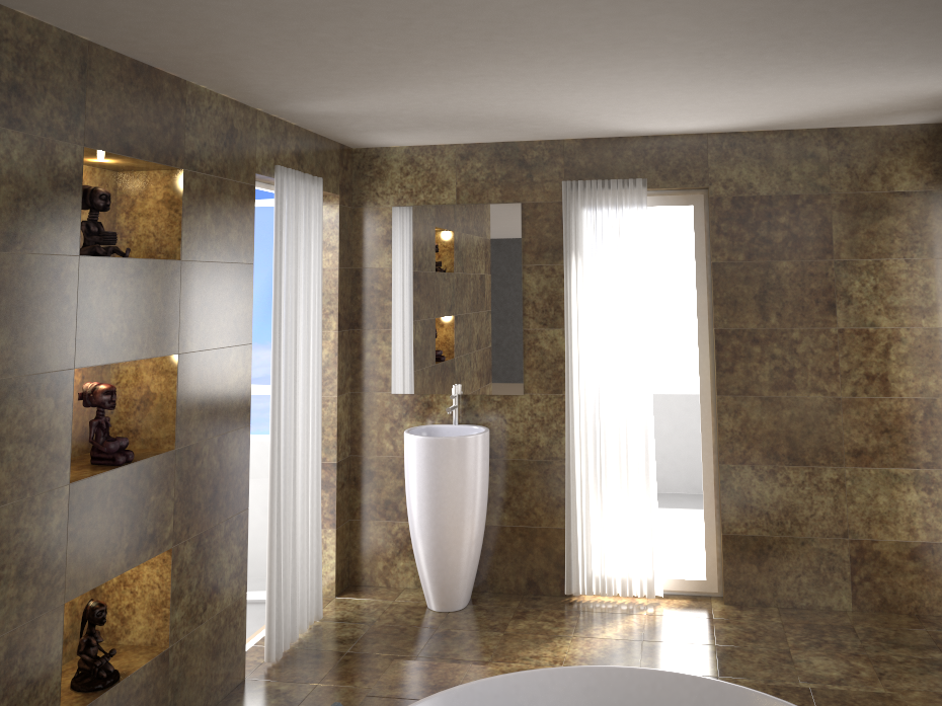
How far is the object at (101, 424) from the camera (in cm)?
307.6
